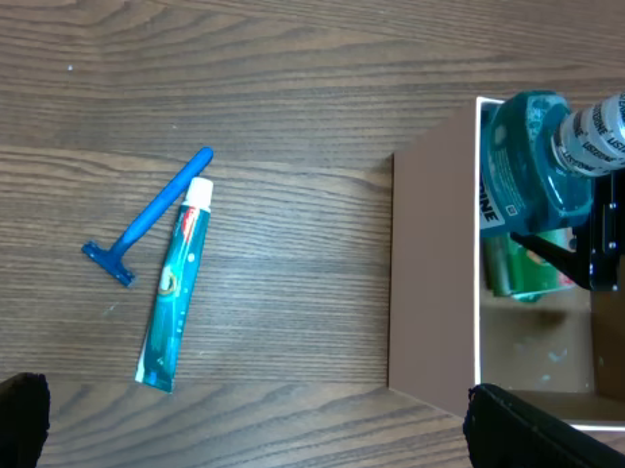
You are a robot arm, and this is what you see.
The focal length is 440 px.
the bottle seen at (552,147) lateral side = Right.
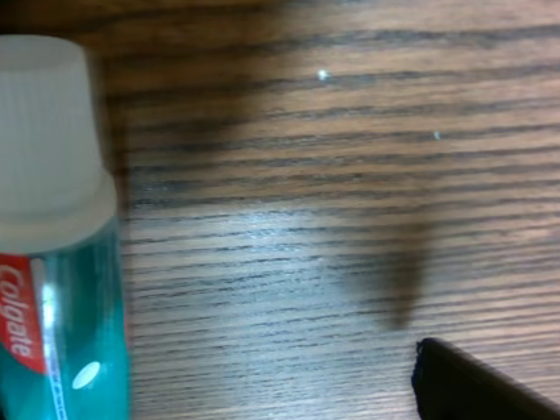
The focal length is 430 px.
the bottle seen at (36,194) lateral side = Left.
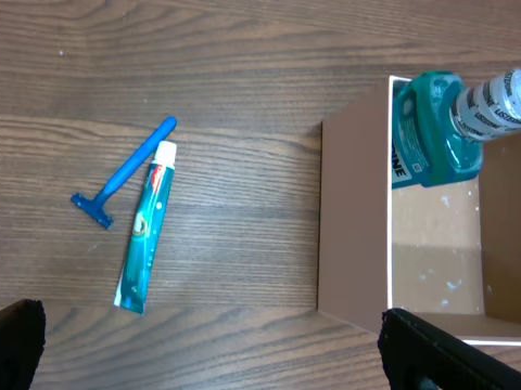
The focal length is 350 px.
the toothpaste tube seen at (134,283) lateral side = Left.
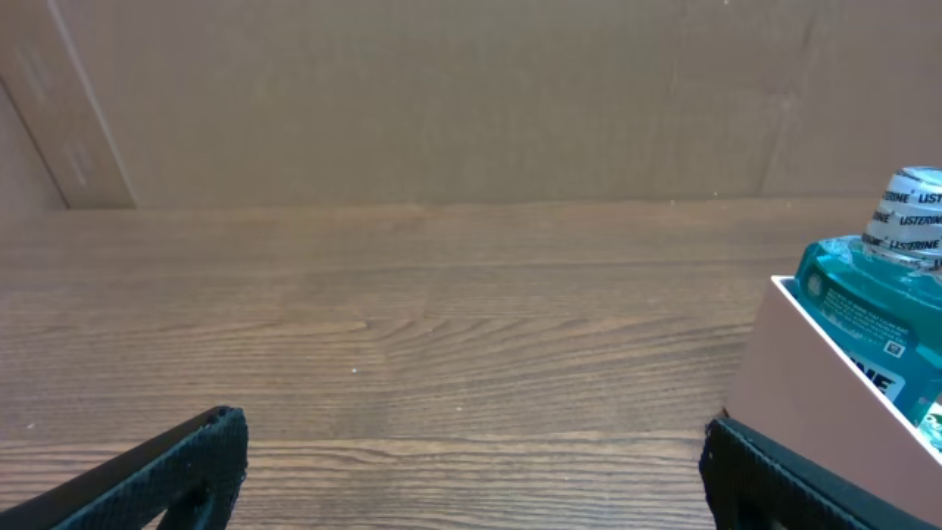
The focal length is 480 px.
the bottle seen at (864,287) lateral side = Right.
